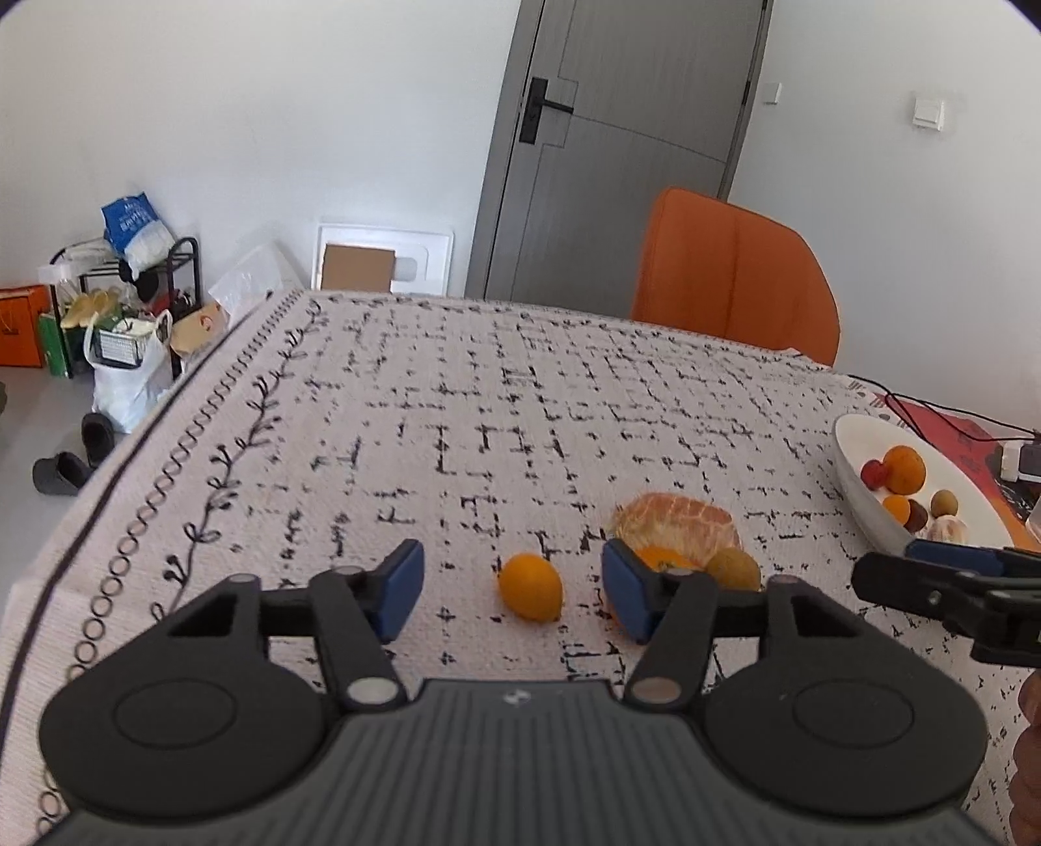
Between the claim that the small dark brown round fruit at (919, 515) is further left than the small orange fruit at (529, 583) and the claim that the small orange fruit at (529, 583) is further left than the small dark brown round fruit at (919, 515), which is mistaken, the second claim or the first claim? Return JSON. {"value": "the first claim"}
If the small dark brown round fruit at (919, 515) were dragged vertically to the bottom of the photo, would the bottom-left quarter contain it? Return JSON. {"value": "no"}
